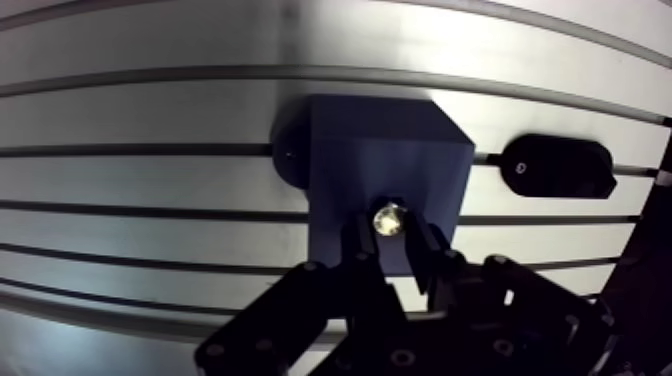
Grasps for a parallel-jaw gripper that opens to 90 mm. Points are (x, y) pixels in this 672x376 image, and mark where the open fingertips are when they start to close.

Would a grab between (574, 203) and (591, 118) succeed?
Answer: Yes

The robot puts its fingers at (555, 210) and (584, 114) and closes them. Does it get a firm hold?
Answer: Yes

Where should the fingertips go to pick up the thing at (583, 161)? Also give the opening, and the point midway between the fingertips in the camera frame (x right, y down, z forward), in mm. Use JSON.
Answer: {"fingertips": [[551, 208], [575, 116]], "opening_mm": 75, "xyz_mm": [174, -20, 236]}

